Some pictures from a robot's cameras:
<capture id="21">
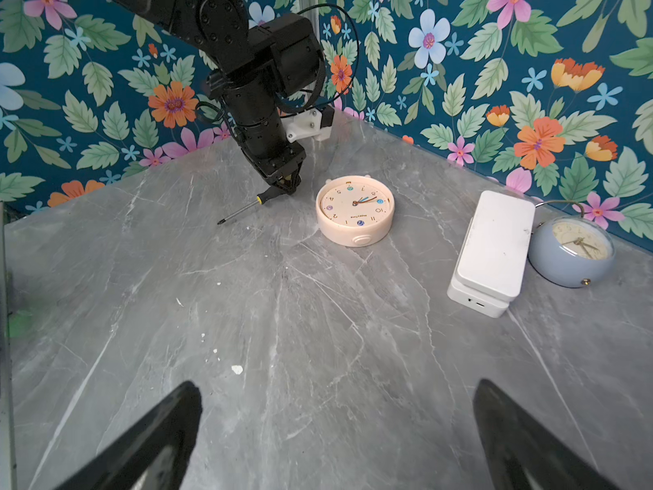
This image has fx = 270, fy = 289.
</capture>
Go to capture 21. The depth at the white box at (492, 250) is 32.5 cm.
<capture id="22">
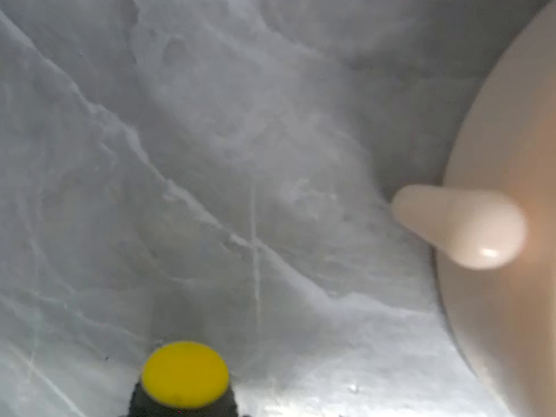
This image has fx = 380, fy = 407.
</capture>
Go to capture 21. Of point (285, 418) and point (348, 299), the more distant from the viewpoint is point (348, 299).
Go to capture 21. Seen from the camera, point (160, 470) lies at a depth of 8.2 cm.
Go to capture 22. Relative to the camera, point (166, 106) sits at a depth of 10.0 cm.
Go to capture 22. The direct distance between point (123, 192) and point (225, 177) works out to 3.0 cm.
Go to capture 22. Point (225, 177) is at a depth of 10.4 cm.
